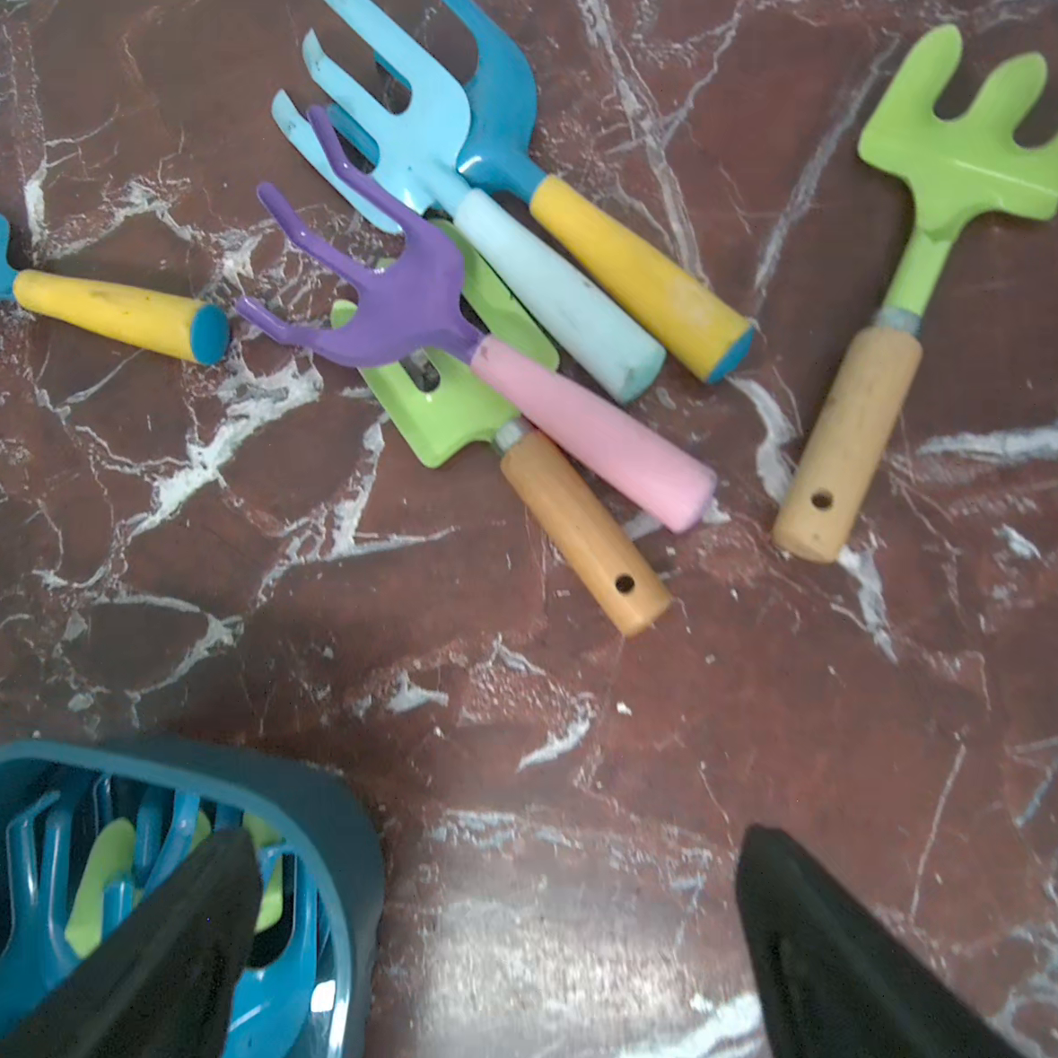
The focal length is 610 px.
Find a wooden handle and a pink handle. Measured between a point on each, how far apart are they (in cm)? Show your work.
Wooden handle: pixel (863, 404), depth ≈ 21.4 cm
Pink handle: pixel (625, 452), depth ≈ 22.4 cm
Offset across the image ≈ 8.3 cm
Depth offset = 22.4 - 21.4 = 1.0 cm
Distance = √(offset across the image² + depth offset²) = √(8.3² + 1.0²) = 8.4 cm
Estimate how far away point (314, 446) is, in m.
0.271
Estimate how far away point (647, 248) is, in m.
0.233
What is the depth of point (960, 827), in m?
0.215
